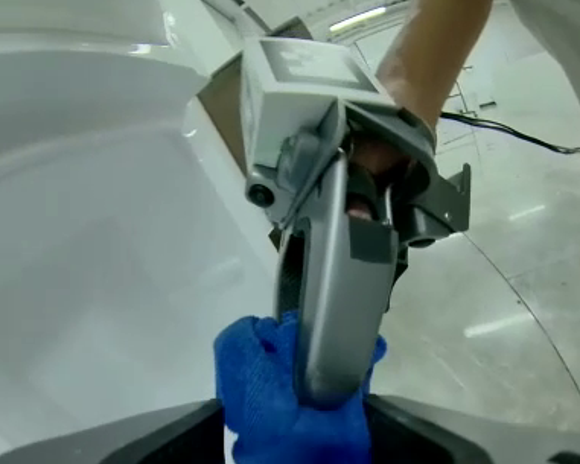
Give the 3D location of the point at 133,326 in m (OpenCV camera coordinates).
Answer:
(-0.191, 0.105, 0.228)

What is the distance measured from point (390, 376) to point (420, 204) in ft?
0.81

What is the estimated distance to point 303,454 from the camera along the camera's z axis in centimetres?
7.0

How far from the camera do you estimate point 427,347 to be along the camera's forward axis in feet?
0.86

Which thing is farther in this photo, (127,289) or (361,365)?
(127,289)

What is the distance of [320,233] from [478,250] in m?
0.47

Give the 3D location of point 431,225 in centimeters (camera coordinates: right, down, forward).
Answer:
(8.1, -0.6, 12.2)

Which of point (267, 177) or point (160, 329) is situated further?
point (160, 329)

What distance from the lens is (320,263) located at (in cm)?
8.3

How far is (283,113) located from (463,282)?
0.40 m

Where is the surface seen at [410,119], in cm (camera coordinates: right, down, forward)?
(5.9, -5.9, 10.8)

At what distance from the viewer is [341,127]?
0.307ft

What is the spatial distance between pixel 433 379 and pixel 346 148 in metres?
0.28

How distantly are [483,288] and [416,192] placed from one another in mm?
327

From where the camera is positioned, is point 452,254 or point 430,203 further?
point 452,254

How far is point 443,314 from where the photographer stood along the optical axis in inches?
11.76

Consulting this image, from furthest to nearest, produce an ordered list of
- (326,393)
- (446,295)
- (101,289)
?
(446,295) → (101,289) → (326,393)

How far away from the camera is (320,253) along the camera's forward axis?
86 mm

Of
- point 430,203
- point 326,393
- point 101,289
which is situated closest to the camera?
point 326,393

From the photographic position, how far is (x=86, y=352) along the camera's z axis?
17.2 centimetres

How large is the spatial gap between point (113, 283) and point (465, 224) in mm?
340

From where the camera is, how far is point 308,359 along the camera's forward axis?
0.07 meters

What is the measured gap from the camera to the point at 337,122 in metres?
0.09
